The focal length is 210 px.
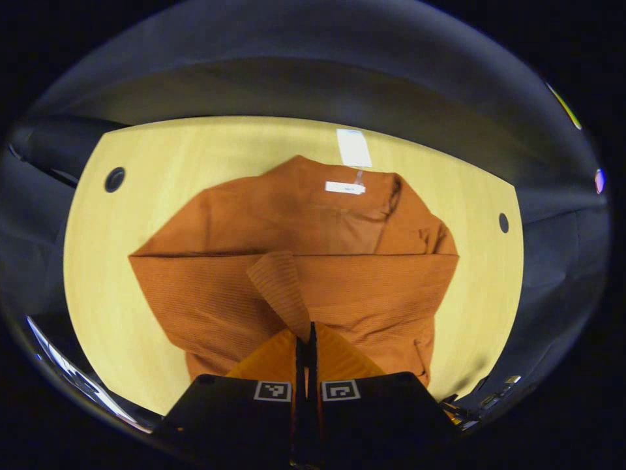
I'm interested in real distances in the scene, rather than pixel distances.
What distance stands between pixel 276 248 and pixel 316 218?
2.75 inches

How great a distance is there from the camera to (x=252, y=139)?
27.9cm

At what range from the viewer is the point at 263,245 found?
26.0cm

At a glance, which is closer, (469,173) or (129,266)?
(129,266)

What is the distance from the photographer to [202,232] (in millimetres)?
251

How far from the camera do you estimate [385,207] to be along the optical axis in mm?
295

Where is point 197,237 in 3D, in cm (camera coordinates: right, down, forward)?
(-15.4, 0.3, 24.9)

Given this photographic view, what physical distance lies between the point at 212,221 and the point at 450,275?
378 millimetres

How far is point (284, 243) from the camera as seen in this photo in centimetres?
26.5

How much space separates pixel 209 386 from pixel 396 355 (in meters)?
0.298

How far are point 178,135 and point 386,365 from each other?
54.3 cm

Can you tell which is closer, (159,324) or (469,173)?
(159,324)

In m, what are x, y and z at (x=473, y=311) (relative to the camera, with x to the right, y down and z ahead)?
(0.323, 0.171, 0.299)

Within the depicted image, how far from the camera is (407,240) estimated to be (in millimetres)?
287

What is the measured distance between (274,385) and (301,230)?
22.3 centimetres

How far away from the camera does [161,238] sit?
239mm

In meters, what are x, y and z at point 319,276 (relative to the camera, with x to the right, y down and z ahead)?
(0.009, 0.061, 0.264)

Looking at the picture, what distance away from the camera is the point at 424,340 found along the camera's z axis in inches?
10.28

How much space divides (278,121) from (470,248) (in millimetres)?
443

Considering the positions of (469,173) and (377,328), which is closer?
(377,328)

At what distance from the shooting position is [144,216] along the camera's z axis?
0.793 ft
